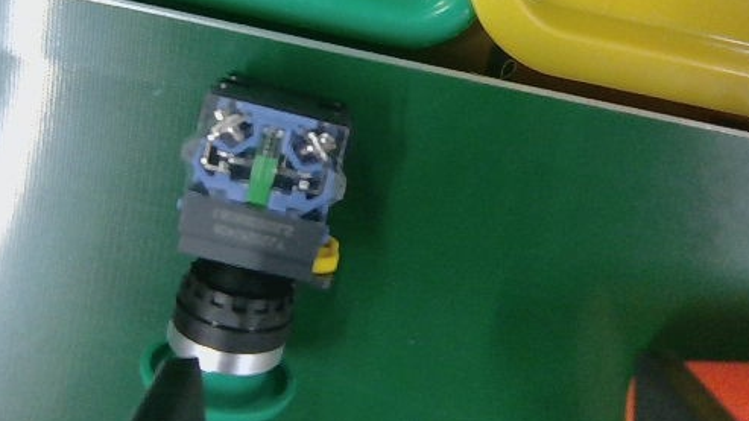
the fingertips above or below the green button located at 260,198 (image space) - below
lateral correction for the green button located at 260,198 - left
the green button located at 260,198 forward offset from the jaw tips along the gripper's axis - 0.8 centimeters
